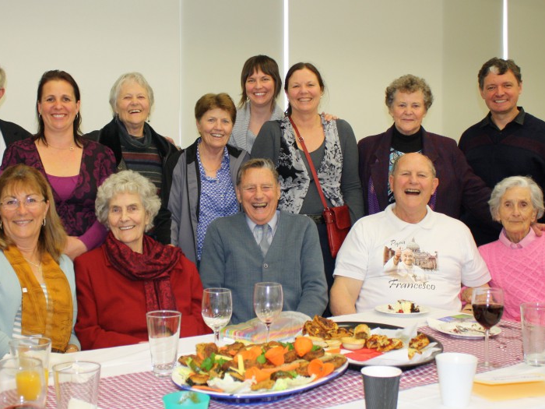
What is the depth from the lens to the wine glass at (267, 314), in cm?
183.2
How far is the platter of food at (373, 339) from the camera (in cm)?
180.0
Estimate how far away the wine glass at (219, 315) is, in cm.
178.8
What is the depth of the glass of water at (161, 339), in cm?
167.2
